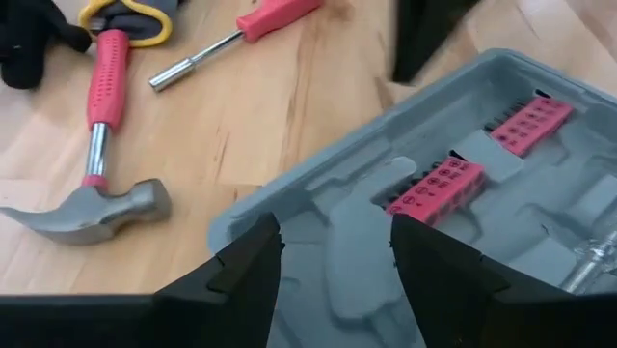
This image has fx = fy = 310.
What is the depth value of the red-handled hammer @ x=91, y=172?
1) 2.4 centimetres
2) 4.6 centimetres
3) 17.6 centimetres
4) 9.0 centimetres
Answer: 3)
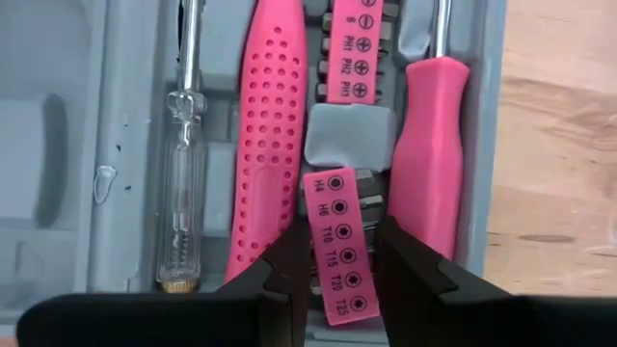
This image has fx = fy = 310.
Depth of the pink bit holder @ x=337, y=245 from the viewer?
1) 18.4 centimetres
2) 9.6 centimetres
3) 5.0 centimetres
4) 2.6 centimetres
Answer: 2)
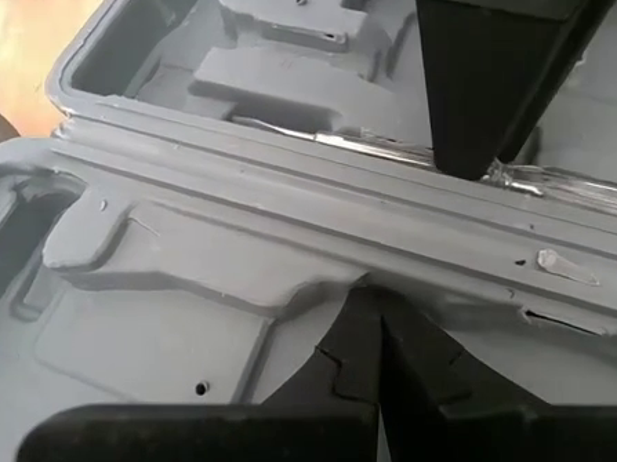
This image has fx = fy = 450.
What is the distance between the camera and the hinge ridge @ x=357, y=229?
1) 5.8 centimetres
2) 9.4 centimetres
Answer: 2)
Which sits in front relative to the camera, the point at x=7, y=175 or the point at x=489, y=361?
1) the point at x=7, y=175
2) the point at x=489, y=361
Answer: 2)
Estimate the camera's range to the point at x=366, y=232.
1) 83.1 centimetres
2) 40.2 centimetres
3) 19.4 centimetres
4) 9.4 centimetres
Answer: 4)
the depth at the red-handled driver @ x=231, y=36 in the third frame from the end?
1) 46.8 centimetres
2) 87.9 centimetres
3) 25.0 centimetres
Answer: 3)
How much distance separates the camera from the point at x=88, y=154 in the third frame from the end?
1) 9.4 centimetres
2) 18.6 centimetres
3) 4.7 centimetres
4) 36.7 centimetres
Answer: 2)
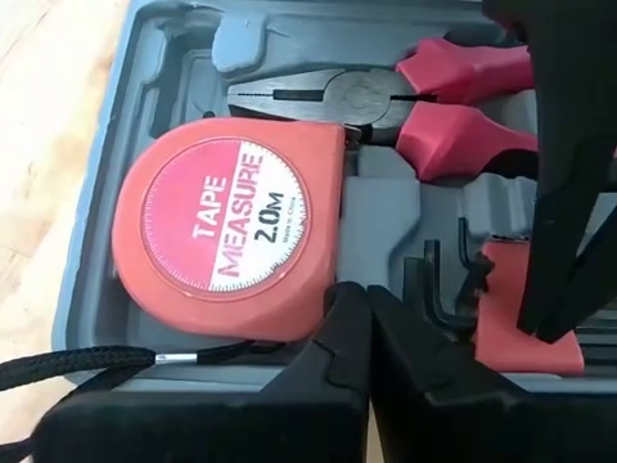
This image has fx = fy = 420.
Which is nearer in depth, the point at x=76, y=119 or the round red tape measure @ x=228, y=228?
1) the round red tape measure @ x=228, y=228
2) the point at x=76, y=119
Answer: 1)
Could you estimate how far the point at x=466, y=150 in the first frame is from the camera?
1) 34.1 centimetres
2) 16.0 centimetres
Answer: 2)
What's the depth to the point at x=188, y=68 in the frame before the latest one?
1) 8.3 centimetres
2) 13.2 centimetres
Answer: 2)
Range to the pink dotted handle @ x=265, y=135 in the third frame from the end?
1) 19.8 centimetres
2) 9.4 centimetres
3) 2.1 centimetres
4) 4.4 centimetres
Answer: 2)
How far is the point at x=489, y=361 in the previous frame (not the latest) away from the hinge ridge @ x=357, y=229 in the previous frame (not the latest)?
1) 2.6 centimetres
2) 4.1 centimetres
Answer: 2)
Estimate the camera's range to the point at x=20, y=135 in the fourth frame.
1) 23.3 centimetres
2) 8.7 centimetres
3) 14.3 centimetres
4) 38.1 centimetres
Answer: 3)
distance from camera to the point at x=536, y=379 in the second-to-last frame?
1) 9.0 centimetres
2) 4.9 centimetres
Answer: 1)
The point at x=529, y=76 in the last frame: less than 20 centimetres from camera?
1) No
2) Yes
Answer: 2)
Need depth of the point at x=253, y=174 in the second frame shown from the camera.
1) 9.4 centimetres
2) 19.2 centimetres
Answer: 1)
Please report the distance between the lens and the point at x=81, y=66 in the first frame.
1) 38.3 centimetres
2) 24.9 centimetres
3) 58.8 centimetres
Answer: 2)
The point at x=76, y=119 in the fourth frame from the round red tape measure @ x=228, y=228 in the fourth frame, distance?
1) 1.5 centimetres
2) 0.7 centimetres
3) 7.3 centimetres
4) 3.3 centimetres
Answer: 3)
